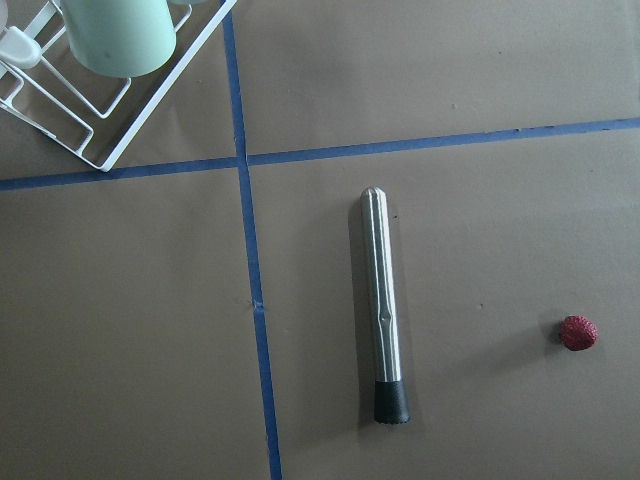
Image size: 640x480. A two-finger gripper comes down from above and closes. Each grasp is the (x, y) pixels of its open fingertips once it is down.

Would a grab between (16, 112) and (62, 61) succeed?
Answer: No

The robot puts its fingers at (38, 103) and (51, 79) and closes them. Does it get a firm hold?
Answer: Yes

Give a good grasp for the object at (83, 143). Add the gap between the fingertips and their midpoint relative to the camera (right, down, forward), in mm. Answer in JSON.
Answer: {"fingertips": [[10, 90], [67, 117]], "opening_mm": 45, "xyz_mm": [-201, -99, 330]}

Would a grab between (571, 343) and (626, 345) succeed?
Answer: No

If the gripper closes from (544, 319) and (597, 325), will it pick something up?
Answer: Yes

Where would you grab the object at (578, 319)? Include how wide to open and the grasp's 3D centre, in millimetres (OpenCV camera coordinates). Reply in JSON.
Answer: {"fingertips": [[546, 349], [594, 316]], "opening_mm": 57, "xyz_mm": [233, 84, 432]}

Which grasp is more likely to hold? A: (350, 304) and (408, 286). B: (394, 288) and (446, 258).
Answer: A

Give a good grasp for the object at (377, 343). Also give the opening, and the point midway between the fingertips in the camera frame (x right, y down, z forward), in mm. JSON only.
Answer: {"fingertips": [[357, 302], [404, 299]], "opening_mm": 44, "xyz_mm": [55, 54, 425]}

